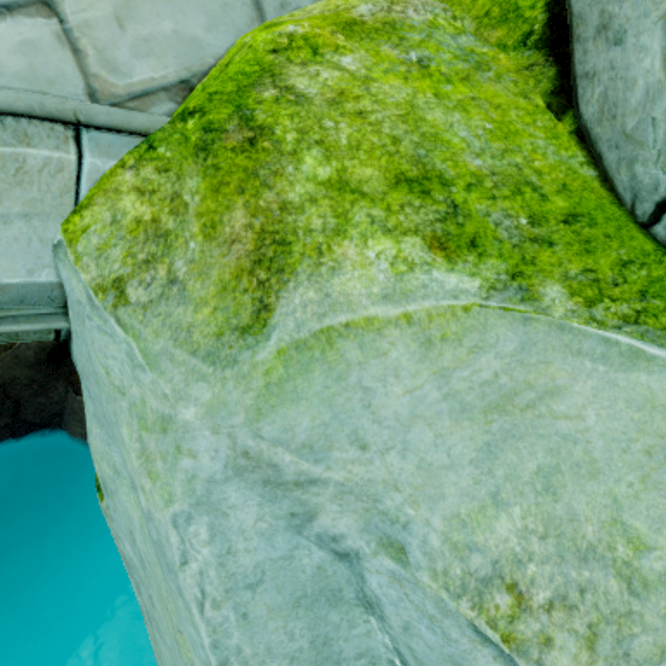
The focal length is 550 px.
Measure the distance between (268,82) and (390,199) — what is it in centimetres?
67

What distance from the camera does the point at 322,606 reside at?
185 centimetres

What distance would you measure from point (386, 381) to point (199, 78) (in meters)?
1.51

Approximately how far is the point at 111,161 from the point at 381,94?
39.5 inches

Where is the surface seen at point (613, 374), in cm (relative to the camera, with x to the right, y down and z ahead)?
(71, 10, 152)

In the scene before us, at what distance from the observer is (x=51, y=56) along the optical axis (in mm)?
1787

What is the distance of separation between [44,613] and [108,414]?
4917mm

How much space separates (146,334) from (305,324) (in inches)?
18.6

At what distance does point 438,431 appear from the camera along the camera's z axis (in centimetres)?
155

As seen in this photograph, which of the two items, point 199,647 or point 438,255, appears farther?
point 199,647

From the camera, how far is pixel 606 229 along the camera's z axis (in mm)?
1670

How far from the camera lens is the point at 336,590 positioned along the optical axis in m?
1.85

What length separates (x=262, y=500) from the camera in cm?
163

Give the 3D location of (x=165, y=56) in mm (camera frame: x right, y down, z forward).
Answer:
(-665, -1096, 2030)

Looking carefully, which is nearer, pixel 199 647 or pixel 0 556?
pixel 199 647

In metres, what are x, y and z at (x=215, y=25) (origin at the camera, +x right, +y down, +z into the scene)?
(-0.49, -1.27, 2.12)

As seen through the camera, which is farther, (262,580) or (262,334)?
(262,580)

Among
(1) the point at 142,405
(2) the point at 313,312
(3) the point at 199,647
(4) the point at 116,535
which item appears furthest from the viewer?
(4) the point at 116,535

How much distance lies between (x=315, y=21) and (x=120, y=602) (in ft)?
18.6

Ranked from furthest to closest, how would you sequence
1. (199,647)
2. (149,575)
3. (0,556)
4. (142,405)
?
(0,556), (149,575), (199,647), (142,405)

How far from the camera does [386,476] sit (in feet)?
5.16

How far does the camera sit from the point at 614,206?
172cm

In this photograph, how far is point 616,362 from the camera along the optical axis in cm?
151
